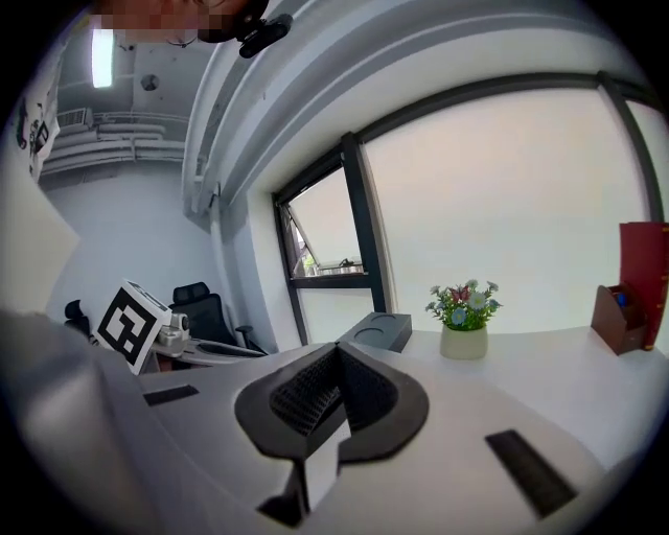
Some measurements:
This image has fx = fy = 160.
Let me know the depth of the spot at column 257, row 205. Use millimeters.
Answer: 1277 mm
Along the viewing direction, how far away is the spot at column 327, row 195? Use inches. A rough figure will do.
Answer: 46 in
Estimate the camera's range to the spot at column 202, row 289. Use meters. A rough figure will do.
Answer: 1.23 m
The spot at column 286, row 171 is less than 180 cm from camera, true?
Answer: yes
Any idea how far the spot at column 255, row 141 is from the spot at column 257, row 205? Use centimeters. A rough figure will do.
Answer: 54 cm
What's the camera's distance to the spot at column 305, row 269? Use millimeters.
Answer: 1544 mm
